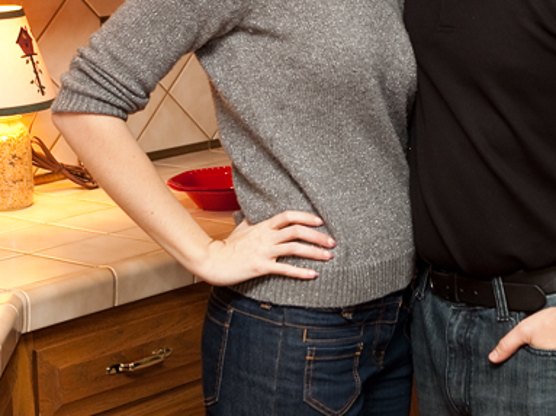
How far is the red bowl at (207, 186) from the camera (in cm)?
222.3
